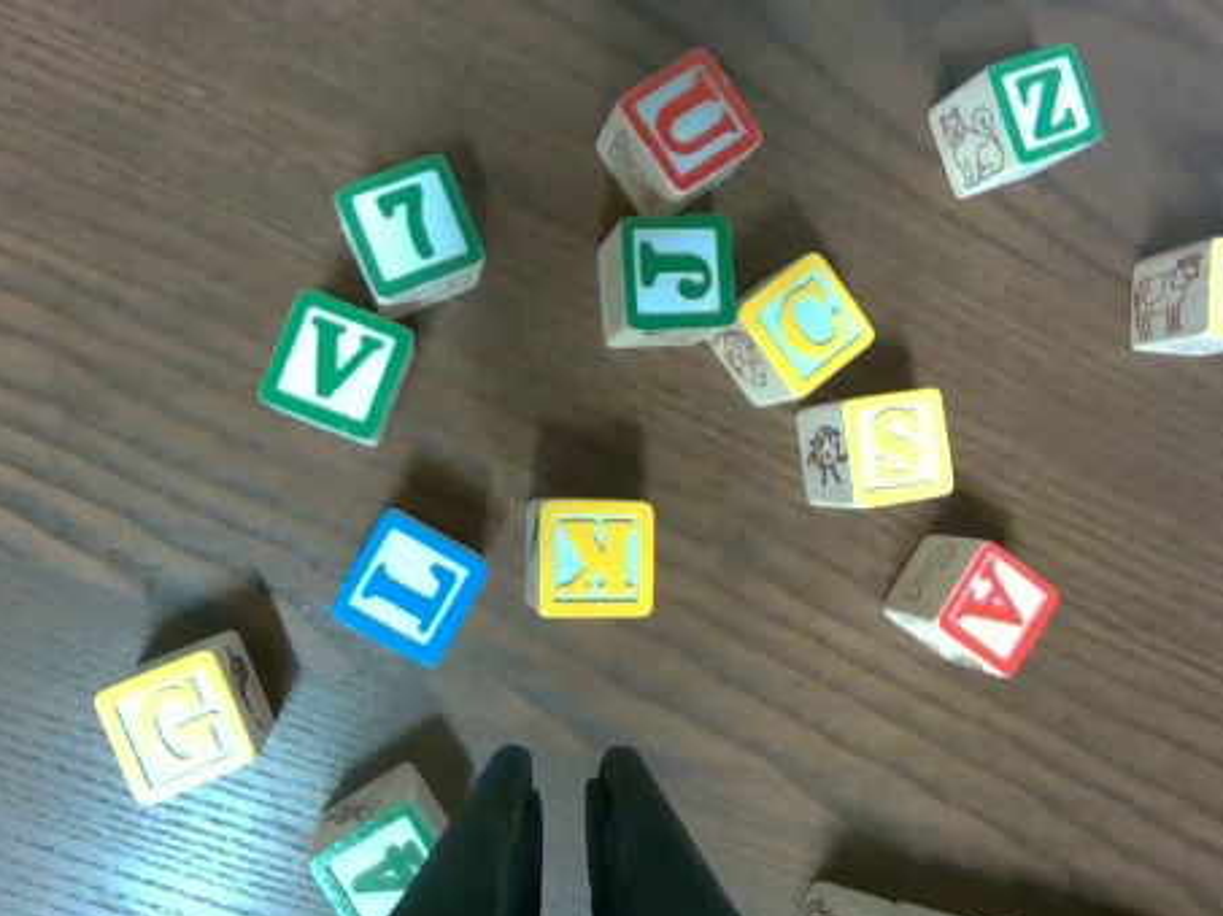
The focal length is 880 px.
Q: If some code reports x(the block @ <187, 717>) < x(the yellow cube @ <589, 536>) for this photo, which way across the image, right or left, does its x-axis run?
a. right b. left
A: a
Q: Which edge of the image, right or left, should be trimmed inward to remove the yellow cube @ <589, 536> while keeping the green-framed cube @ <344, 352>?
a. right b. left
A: a
